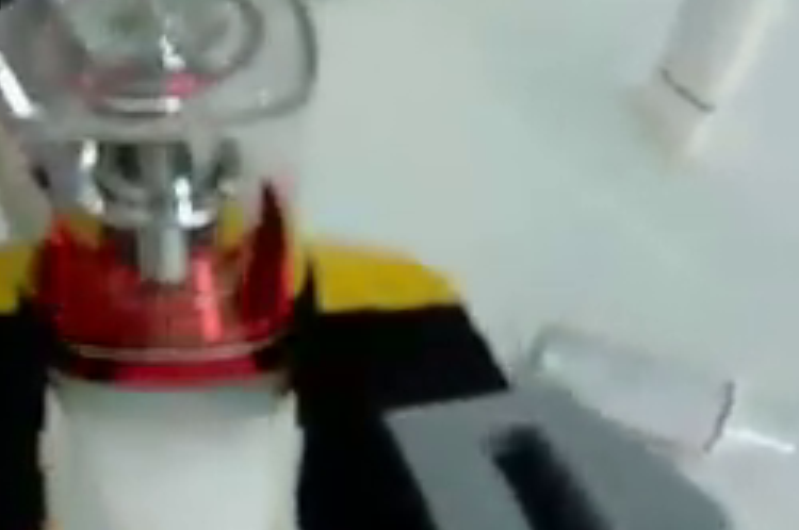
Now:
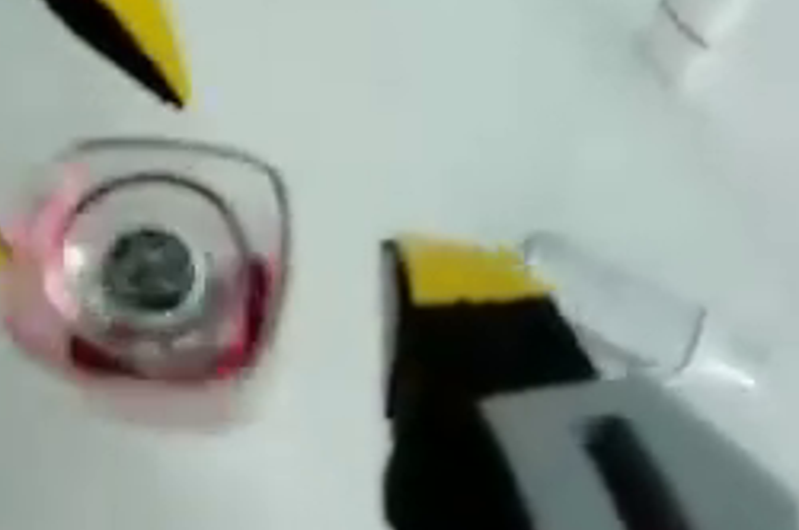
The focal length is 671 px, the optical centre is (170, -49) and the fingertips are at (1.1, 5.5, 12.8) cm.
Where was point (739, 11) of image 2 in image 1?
[743, 69]
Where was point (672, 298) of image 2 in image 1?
[698, 375]
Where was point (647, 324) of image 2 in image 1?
[672, 404]
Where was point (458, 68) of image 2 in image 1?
[455, 159]
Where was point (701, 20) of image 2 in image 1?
[703, 83]
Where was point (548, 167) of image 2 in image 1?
[558, 254]
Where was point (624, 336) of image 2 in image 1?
[646, 418]
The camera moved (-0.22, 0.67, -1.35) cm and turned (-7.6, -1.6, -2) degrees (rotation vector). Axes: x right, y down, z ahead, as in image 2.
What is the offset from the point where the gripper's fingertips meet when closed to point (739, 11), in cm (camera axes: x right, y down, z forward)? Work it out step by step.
In image 1: (743, 69)
Lens distortion: too large to triangulate
Depth by eye ≈ 22.0 cm
Right of the camera ≈ 25.7 cm
Down from the camera ≈ 2.7 cm
Offset = (right, down, depth) − fingertips = (25.7, 2.7, 22.0) − (1.1, 5.5, 12.8) = (24.6, -2.8, 9.2) cm
Between the fingers? no
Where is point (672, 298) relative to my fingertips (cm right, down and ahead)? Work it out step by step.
In image 1: (698, 375)
Lens distortion: too large to triangulate
Depth by eye ≈ 16.4 cm
Right of the camera ≈ 17.9 cm
Down from the camera ≈ 12.4 cm
Offset = (right, down, depth) − fingertips = (17.9, 12.4, 16.4) − (1.1, 5.5, 12.8) = (16.8, 6.9, 3.6) cm
Between the fingers? no
